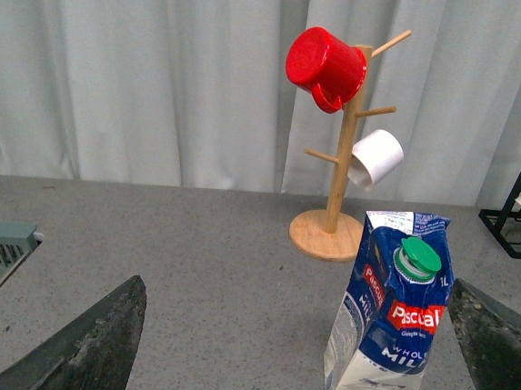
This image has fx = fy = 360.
Prompt: Judging by the image, how wide do you think the mug at pixel <325, 65> is? Reply in plain English.
Response: About 9.4 cm across.

Prompt: What's the distance from my viewpoint to the mug at pixel <325, 65>? Reply in plain English.
Response: It's about 39.2 cm away.

